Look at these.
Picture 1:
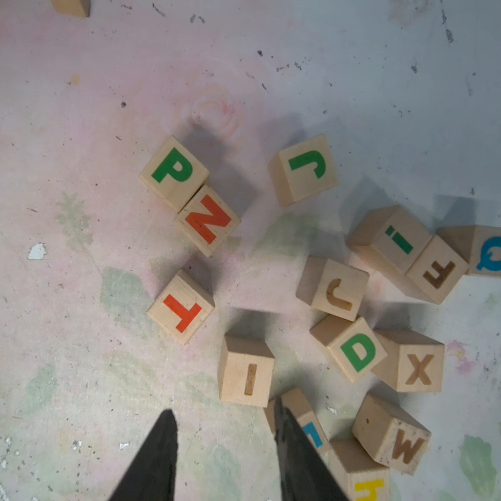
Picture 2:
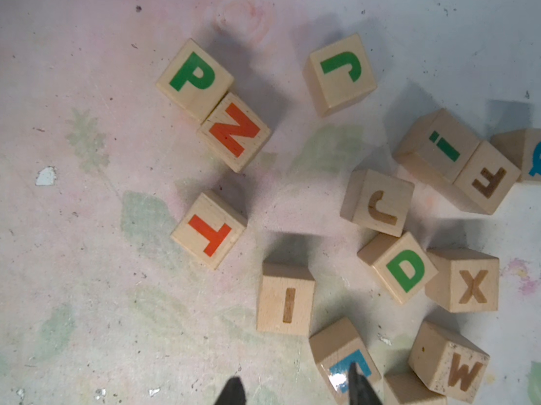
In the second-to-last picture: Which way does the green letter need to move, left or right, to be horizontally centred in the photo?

Right

